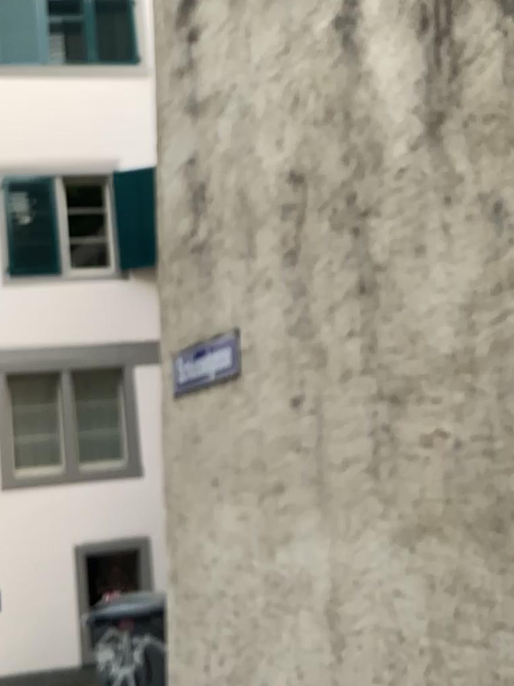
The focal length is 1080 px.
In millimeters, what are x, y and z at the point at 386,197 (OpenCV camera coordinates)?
(469, -532, 3963)

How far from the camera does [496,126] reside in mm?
3355

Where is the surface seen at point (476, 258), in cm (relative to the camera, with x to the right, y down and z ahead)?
(69, -27, 346)

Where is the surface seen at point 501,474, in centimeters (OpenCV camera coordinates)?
(74, 40, 337)

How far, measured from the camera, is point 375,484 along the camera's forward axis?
4031 millimetres

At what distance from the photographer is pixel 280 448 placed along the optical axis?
4778 mm

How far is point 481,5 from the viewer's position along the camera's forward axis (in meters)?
3.42

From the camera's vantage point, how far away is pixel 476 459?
3480mm

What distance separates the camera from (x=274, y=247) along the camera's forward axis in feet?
16.0

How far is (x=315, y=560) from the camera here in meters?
4.45

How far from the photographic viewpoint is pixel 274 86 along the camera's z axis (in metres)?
4.91

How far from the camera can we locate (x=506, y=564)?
132 inches
